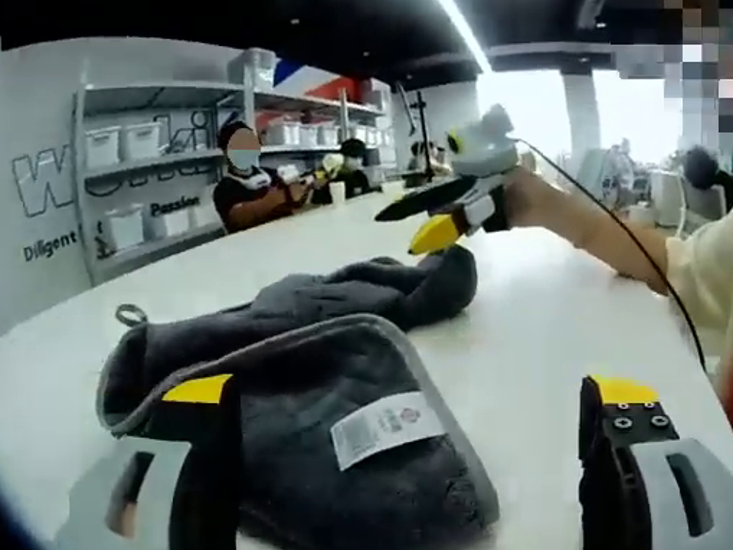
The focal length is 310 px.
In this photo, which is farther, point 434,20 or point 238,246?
point 434,20

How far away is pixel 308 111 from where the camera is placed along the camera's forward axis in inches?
142.69

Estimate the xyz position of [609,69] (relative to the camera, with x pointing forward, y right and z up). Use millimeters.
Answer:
(3195, 4269, 3648)

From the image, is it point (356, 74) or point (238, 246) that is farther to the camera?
point (356, 74)

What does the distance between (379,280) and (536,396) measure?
18.0 cm

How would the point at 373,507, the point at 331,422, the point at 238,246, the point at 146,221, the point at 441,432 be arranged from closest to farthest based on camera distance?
the point at 373,507 → the point at 441,432 → the point at 331,422 → the point at 238,246 → the point at 146,221

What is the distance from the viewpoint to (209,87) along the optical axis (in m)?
1.885

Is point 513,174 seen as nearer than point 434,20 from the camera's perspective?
Yes

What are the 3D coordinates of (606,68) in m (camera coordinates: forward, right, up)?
(3.201, 4.199, 3.660)

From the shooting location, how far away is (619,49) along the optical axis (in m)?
2.623

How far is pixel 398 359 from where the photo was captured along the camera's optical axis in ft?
0.542

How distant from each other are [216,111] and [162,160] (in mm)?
1269

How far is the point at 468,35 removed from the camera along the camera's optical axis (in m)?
2.936

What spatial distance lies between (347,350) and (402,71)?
5782 millimetres

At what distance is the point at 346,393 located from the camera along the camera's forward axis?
0.161 m

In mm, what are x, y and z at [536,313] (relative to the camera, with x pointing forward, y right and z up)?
(279, 173, -43)

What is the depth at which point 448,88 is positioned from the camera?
5.256 m

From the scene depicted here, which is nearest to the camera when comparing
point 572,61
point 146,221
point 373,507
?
point 373,507

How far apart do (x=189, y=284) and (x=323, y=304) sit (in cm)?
46.9

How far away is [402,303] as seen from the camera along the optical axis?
0.282m

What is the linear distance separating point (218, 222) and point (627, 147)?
18.269ft

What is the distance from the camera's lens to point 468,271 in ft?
0.962

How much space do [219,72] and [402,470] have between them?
141.82 inches
